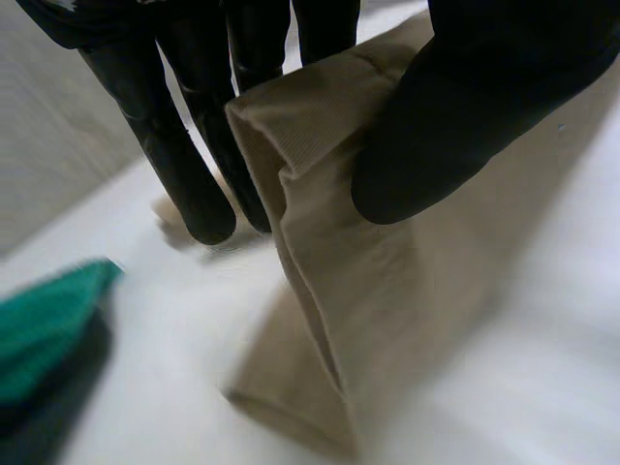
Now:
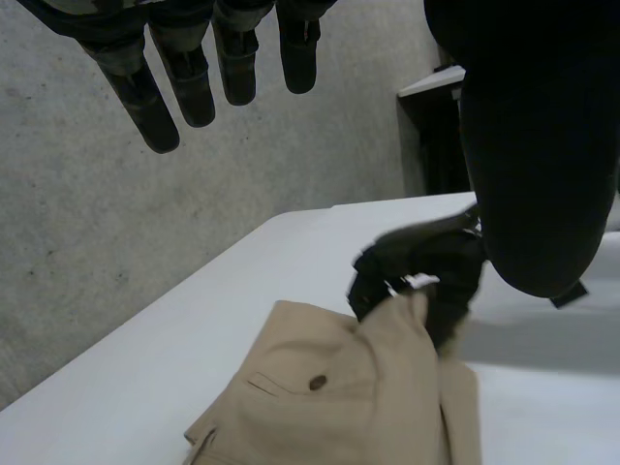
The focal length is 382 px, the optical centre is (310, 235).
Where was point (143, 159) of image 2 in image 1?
out of view
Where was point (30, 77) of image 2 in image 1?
out of view
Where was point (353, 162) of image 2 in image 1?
out of view
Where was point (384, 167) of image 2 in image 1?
out of view
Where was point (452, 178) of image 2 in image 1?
out of view
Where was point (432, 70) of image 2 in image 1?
out of view
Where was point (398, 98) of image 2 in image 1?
out of view
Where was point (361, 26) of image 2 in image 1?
out of view
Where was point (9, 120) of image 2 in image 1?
out of view
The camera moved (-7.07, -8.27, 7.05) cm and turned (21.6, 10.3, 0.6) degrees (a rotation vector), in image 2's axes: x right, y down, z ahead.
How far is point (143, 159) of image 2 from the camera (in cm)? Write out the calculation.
In image 1: out of view, so can't triangulate
Depth ≈ 72.3 cm
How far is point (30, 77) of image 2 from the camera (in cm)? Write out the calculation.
In image 1: out of view, so can't triangulate
Depth ≈ 57.8 cm
